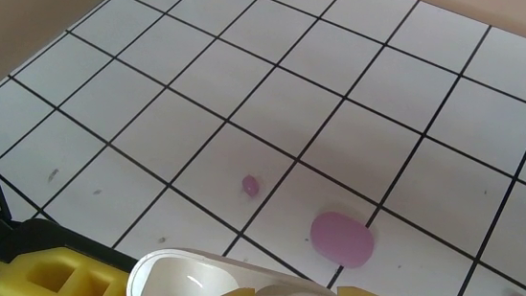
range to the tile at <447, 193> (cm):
37.8
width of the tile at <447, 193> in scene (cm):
9.4
